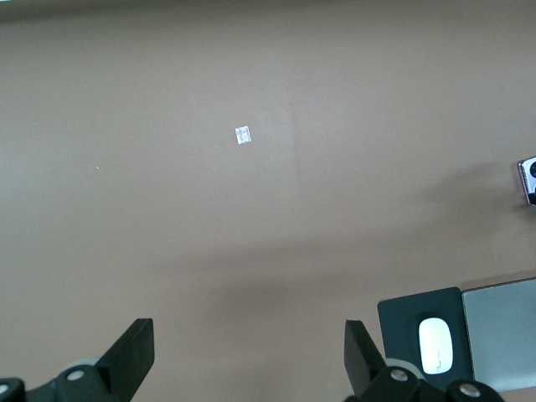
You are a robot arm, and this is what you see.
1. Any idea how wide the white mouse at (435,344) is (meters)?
0.061 meters.
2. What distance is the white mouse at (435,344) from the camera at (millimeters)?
613 millimeters.
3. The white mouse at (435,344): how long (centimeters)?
11.1 centimeters.
